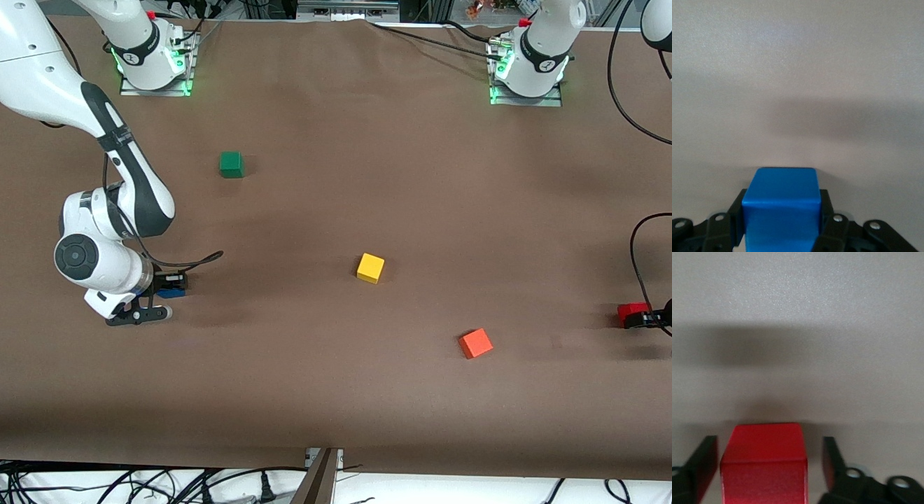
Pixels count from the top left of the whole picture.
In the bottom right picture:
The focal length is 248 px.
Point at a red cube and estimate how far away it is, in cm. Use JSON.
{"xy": [764, 463], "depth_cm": 13.9}
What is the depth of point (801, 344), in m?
0.18
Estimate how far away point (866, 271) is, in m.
0.17
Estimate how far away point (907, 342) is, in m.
0.18
